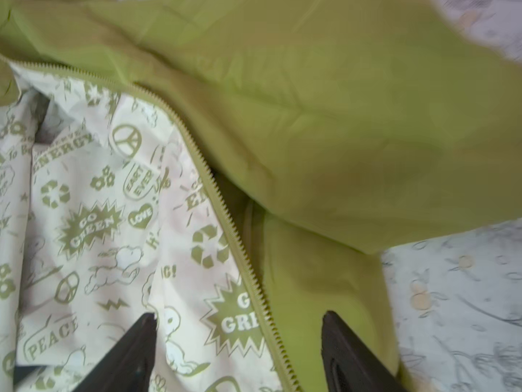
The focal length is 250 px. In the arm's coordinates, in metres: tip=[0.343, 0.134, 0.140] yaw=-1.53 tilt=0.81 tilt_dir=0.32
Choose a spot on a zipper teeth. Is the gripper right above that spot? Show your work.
Zipper teeth: pixel (293, 389)
Spot straight below the gripper: (272, 300)
Error right in the image ≈ 0.011 m
Error up in the image ≈ -0.052 m
Image right, in the arm's axes = (cos(yaw), sin(yaw)) = (cos(-1.53), sin(-1.53)) = (0.041, -0.999)
Image up, in the arm's axes = (-sin(yaw), cos(yaw)) = (0.999, 0.041)
Move = error right · image right + error up · image up = 0.011 · (0.041, -0.999) + (-0.052) · (0.999, 0.041) = (-0.051, -0.013) m
New position = tip + move = (0.343, 0.134) + (-0.051, -0.013) = (0.292, 0.121) m
Length of the move = √((-0.051)² + (-0.013)²) = 0.053 m
Lined up (within 0.02 m)? 0.053 ≥ 0.02, so no
